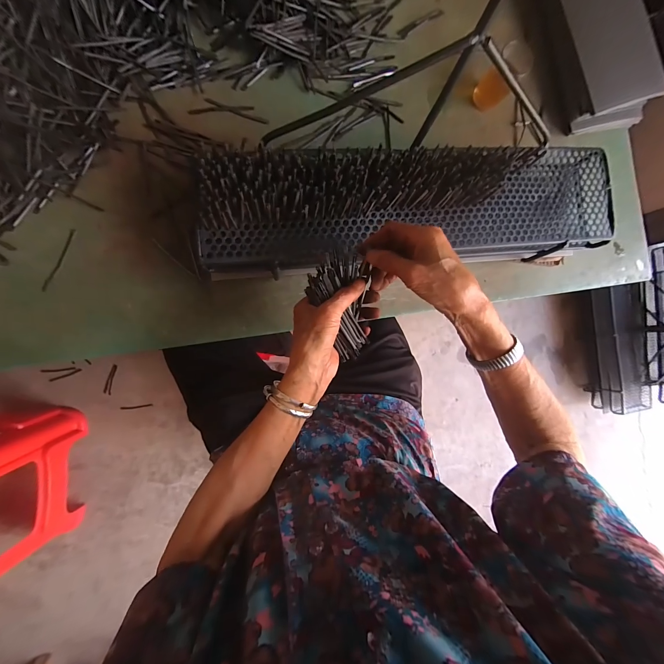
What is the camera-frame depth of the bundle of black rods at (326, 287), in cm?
33.9
